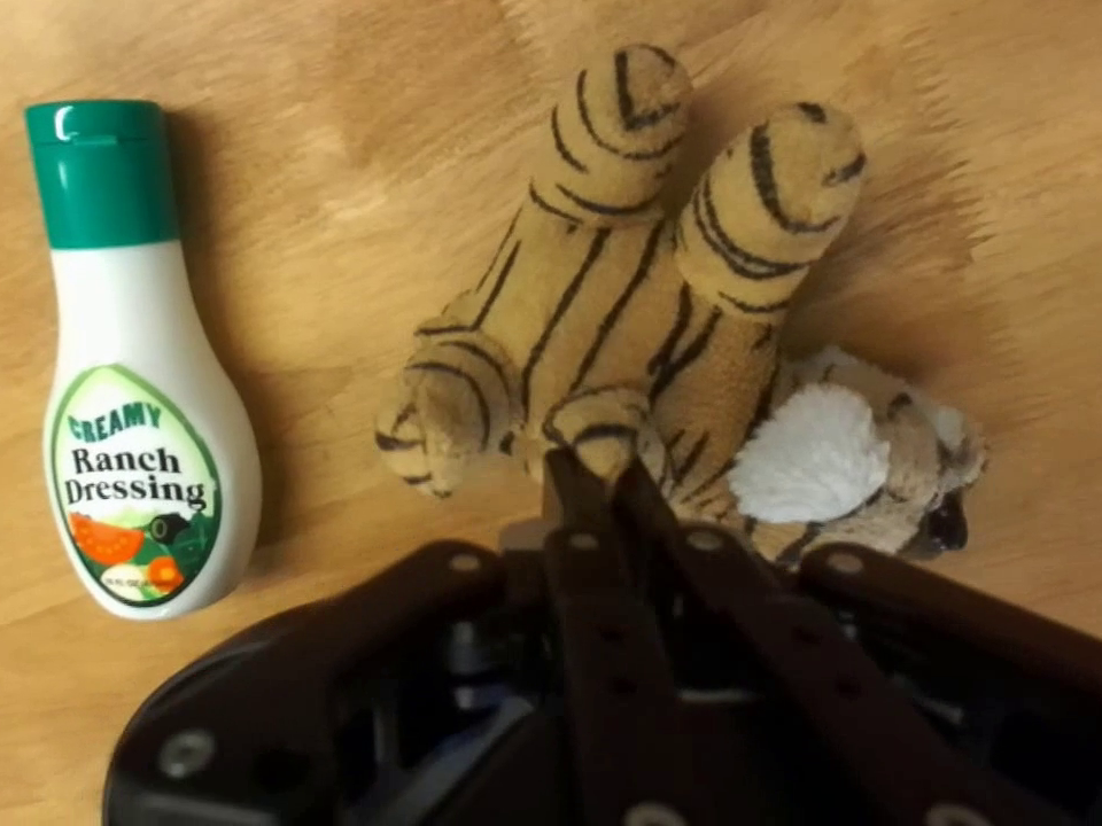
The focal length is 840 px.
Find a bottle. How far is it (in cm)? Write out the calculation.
Position in the image: (152, 462)
Opposite edges: (89, 100), (177, 614)
Size in the image = √((177 - 89)² + (614 - 100)²) = 521 px
Physical size ≈ 14.4 cm
Distance from the camera = focal length · physical size / size in the image = 840 · 14.4 / 521 = 23.2 cm
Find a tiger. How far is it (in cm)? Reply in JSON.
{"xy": [600, 353], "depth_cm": 18.1}
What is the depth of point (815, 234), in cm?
16.8
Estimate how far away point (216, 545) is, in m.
0.247
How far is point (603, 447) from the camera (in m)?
0.167
